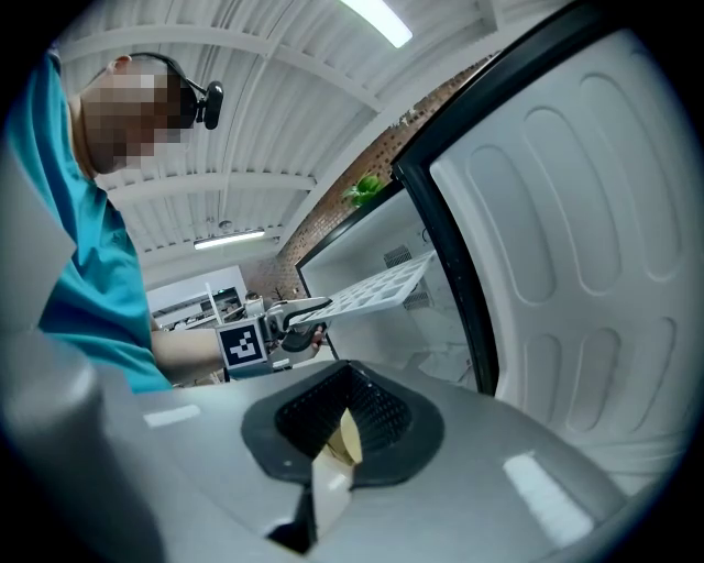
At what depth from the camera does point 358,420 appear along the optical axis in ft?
0.29

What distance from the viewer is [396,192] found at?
0.23 m

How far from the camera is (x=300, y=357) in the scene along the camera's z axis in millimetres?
224

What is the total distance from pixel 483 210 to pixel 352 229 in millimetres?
234

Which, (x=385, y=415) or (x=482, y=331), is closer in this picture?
(x=385, y=415)

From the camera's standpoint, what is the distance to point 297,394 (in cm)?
6.3

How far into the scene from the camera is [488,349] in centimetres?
14.4

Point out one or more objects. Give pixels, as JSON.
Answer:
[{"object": "shelf", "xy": [381, 288]}]

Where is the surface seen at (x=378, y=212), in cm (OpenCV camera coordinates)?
(4.9, -11.0, 27.0)

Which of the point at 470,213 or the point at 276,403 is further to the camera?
the point at 470,213

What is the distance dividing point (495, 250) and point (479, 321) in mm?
78

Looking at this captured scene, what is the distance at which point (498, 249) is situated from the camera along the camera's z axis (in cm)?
12.2

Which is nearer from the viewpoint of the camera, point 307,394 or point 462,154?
point 307,394

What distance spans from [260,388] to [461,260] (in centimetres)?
19.1

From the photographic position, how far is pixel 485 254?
0.13 meters

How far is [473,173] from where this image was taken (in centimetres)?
11.6

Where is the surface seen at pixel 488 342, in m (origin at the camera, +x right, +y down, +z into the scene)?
(0.154, 0.073, 0.144)

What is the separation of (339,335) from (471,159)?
1.783 ft
